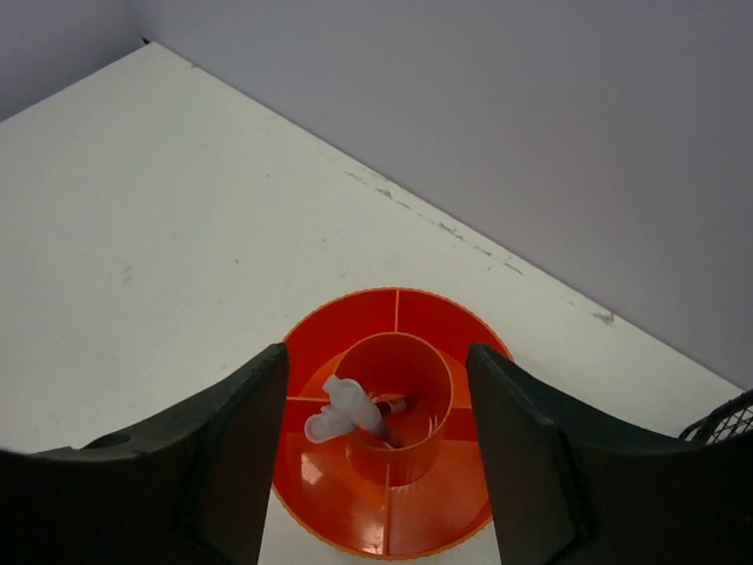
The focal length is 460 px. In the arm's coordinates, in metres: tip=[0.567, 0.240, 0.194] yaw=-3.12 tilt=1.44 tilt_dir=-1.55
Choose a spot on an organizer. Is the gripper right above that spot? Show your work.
Organizer: pixel (353, 494)
Going straight down, the gripper lands at: (380, 438)
Error right in the picture ~ -0.017 m
Error up in the picture ~ -0.013 m
Picture right, in the arm's axes = (cos(yaw), sin(yaw)) = (cos(-3.12), sin(-3.12)) = (-1.000, -0.022)
Picture up, in the arm's axes = (-sin(yaw), cos(yaw)) = (0.022, -1.000)
Move = error right * picture right + error up * picture up = -0.017 * (-1.000, -0.022) + (-0.013) * (0.022, -1.000) = (0.017, 0.013) m
New position = tip + move = (0.567, 0.240) + (0.017, 0.013) = (0.584, 0.253) m
Length of the move = sqrt(0.017**2 + 0.013**2) = 0.021 m
Lined up (within 0.02 m)? 0.021 >= 0.02, so no
